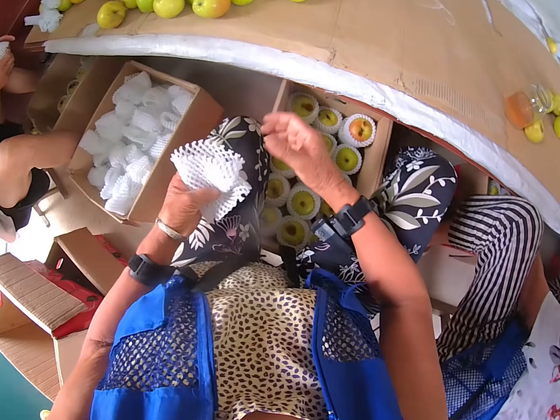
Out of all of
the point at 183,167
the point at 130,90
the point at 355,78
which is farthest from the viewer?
the point at 130,90

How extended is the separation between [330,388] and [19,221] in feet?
3.137

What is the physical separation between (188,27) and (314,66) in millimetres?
247

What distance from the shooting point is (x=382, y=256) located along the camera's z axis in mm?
320

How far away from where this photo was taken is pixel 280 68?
1.282ft

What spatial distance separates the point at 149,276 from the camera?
0.309m

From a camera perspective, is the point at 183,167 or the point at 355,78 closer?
the point at 183,167

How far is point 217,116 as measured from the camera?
0.658 m

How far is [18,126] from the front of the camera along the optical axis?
2.027 feet

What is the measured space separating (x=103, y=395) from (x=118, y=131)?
2.115 ft

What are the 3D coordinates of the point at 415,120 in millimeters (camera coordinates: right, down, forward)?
(233, -146, 376)

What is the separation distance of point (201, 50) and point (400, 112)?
0.362m

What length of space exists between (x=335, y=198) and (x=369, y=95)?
190 millimetres

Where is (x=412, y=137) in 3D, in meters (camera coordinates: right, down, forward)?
(0.436, -0.226, 0.739)

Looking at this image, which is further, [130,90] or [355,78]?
[130,90]

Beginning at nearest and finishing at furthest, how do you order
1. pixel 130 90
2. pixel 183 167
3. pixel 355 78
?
pixel 183 167
pixel 355 78
pixel 130 90

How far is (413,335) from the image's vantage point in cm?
24.4

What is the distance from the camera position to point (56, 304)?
379 mm

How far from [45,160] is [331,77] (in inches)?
27.69

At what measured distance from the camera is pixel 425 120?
372 millimetres

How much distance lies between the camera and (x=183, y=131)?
1.869 ft

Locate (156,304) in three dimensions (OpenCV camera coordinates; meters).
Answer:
(-0.123, 0.099, 0.231)
